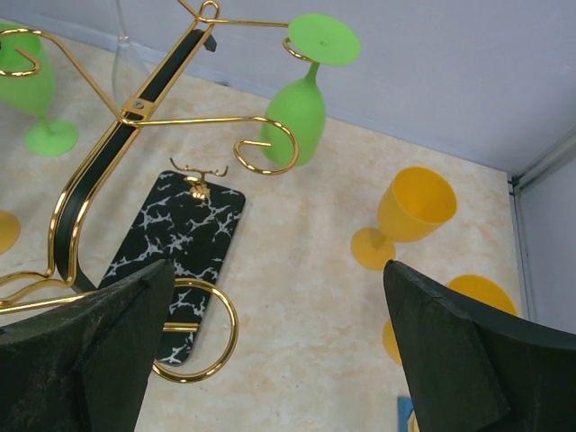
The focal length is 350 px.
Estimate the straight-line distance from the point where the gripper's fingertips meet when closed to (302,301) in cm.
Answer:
37.2

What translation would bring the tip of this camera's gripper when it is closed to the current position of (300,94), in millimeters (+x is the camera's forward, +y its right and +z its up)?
(254, 18, 163)

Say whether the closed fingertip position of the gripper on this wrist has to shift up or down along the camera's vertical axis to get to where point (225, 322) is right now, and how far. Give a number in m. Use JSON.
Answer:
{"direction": "down", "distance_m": 0.119}

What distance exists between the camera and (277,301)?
0.499m

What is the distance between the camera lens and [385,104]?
0.673 m

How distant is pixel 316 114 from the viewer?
1.354 feet

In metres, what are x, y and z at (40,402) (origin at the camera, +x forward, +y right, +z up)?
(0.068, -0.048, -0.036)

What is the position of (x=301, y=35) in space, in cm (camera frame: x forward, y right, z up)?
(34.3, 1.4, 18.0)

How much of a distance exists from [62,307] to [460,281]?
0.387 m

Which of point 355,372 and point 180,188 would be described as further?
point 180,188

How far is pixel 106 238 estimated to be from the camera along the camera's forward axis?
499 mm

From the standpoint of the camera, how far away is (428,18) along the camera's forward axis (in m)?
0.533

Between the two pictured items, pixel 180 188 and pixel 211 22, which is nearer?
pixel 211 22

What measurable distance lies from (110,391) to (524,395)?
98 millimetres

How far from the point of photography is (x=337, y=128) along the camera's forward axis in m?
0.689

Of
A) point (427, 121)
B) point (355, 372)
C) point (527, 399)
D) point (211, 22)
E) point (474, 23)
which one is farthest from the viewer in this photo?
point (427, 121)

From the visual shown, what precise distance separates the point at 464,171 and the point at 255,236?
17.52 inches

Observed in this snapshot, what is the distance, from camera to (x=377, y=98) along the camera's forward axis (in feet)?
2.187

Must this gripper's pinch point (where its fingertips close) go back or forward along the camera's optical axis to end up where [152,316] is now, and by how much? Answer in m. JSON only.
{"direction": "back", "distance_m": 0.024}

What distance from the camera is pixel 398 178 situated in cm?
44.3

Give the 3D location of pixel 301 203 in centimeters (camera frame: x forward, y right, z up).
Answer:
(58.7, 2.2, 2.5)

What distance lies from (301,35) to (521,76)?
1.435 ft

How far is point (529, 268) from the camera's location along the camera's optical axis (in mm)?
629

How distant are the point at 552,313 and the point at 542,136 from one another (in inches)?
12.68

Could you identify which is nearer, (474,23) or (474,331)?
(474,331)

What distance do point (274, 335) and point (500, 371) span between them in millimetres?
429

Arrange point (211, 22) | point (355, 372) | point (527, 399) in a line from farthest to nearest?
point (355, 372) > point (211, 22) > point (527, 399)
